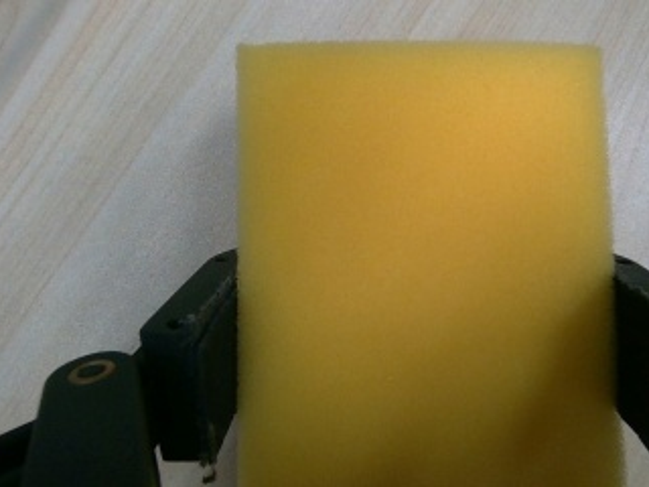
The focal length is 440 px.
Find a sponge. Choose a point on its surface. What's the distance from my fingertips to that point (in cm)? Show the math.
Where the fingertips would meet: at (417, 268), depth: about 11.2 cm
Sponge: at (418, 266), depth: about 7.1 cm
Ahead = object depth - fingertip depth = 7.1 - 11.2 = -4.1 cm
Right of the fingertips: about -0.4 cm
Down from the fingertips: about -0.3 cm
Straight-line distance = sqrt(ahead^2 + right^2 + down^2) = sqrt((-4.1)^2 + (-0.4)^2 + (-0.3)^2) = 4.1 cm
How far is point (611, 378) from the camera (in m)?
0.079
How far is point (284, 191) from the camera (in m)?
0.073
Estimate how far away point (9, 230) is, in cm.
10.4
